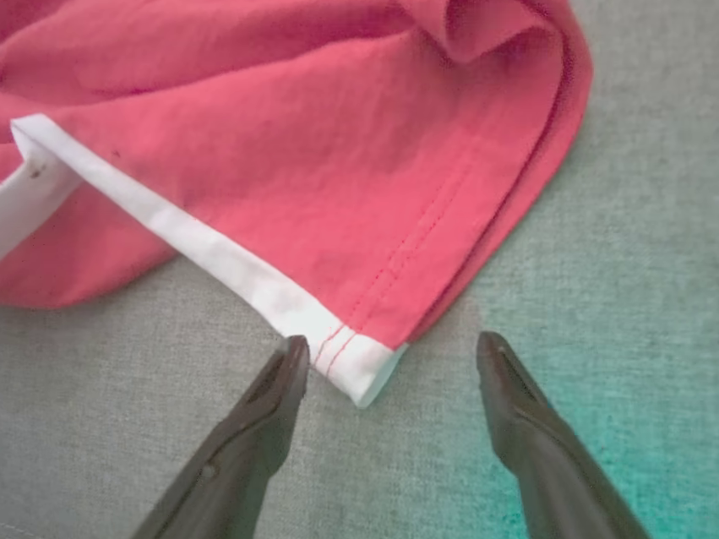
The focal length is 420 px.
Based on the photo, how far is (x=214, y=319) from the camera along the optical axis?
0.14m

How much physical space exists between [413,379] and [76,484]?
129 millimetres

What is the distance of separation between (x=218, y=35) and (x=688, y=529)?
18.3 centimetres

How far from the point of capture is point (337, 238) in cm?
12.5

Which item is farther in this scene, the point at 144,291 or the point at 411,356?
the point at 144,291

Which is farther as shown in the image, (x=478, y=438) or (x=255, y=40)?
(x=255, y=40)

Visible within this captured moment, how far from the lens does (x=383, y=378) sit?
0.11 metres

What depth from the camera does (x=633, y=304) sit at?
0.10 metres

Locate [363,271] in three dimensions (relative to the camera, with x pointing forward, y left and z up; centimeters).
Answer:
(11.9, -0.1, -0.1)

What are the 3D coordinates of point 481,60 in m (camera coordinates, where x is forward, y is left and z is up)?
(0.120, -0.034, 0.058)

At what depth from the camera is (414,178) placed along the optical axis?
124 millimetres

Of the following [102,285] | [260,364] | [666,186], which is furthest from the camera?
[102,285]

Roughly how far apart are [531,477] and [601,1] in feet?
0.47

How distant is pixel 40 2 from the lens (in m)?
0.19

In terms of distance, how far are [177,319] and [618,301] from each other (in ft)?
0.44

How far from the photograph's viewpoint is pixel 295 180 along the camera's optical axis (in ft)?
0.43

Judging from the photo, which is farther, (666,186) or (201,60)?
(201,60)

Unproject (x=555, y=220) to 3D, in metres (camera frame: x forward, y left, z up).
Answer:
(0.110, -0.052, 0.013)

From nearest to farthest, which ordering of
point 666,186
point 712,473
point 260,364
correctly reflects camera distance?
point 712,473 → point 666,186 → point 260,364

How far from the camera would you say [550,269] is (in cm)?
10.6

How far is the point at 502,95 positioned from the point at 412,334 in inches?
2.81

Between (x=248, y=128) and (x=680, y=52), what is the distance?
0.411 feet

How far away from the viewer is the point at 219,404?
0.13 meters
